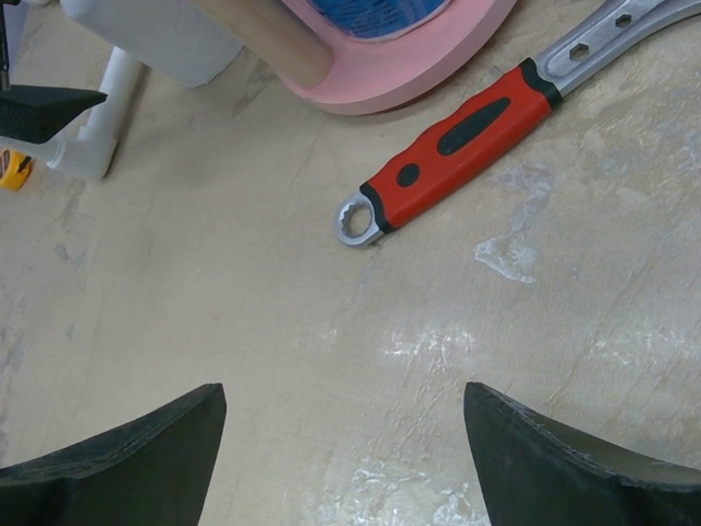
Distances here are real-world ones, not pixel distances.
The Euclidean distance from the spot at pixel (103, 126) to the spot at pixel (274, 76) measures 20 centimeters.
The range from the camera to the spot at pixel (466, 129) is 24 centimeters.
The z-distance from the camera to the spot at pixel (658, 48) is 21 centimeters.
